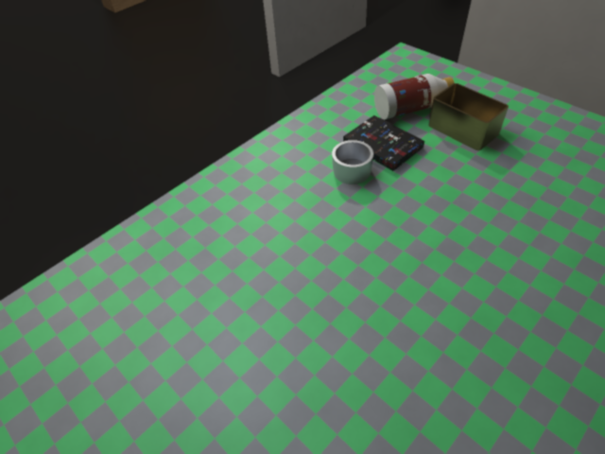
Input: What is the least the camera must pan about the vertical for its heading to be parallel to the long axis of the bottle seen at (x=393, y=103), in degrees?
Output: 75 degrees
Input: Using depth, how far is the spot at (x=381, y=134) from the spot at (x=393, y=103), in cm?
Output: 6 cm
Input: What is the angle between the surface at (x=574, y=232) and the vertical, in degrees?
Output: 90 degrees
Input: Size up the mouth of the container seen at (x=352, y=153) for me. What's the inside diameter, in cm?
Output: 5 cm
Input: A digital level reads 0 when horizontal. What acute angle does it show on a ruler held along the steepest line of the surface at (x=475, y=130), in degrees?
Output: 90 degrees
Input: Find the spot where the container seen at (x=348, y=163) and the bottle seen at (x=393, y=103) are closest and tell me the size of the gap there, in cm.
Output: 10 cm
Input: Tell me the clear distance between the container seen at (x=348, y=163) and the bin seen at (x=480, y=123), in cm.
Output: 15 cm
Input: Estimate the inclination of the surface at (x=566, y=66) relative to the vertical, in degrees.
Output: 0 degrees
